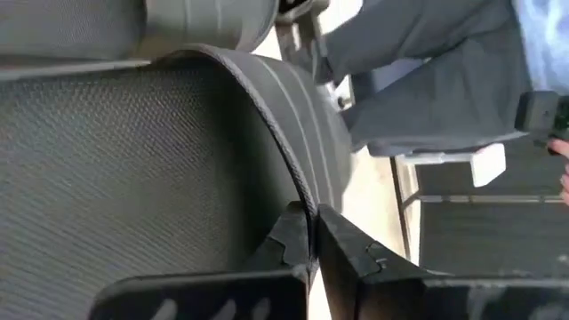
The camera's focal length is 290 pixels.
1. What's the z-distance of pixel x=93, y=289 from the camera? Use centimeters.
12.3 centimeters
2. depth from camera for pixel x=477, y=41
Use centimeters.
53.1 centimeters
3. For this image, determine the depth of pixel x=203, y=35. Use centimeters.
17.0 centimeters
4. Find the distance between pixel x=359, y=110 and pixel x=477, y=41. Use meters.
0.335 meters
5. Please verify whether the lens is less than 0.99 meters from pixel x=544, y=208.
No
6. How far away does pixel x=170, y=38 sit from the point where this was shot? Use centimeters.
15.6 centimeters
